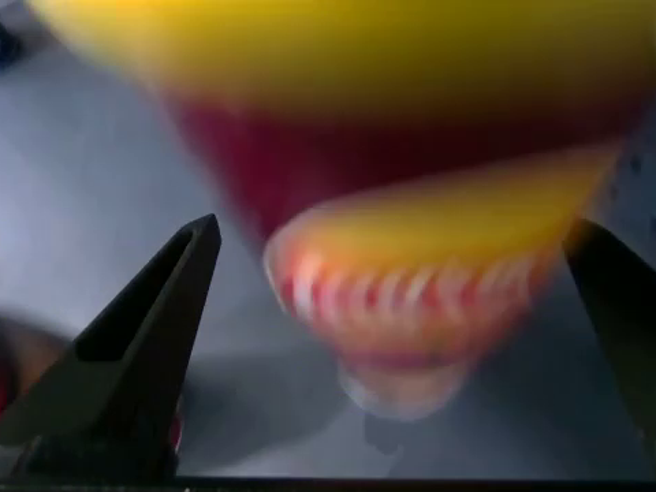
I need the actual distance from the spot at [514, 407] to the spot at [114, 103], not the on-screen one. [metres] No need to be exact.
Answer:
0.31 m
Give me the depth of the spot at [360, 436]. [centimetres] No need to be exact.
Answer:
20 cm
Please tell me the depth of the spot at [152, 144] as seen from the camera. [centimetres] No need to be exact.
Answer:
30 cm
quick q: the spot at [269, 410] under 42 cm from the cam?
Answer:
yes
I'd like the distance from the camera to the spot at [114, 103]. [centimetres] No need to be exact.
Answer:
32 cm
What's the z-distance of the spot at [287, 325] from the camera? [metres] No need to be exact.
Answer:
0.23 m
